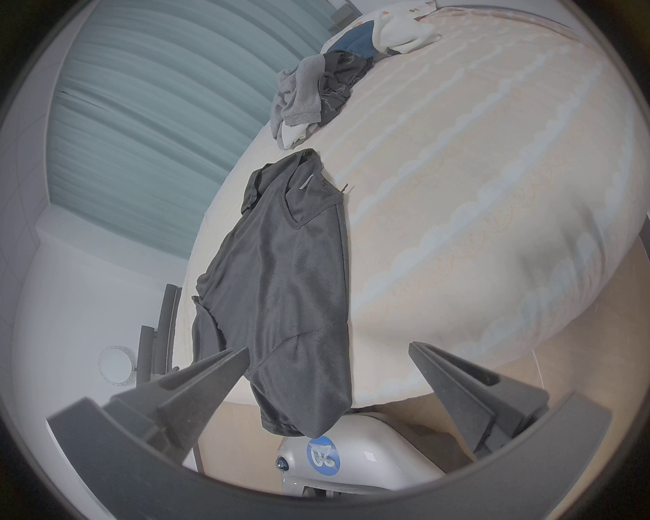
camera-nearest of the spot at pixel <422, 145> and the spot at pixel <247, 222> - The spot at pixel <422, 145>
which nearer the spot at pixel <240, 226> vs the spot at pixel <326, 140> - The spot at pixel <326, 140>
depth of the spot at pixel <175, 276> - 2049 mm
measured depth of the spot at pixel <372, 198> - 170 mm
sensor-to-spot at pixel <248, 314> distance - 258 mm
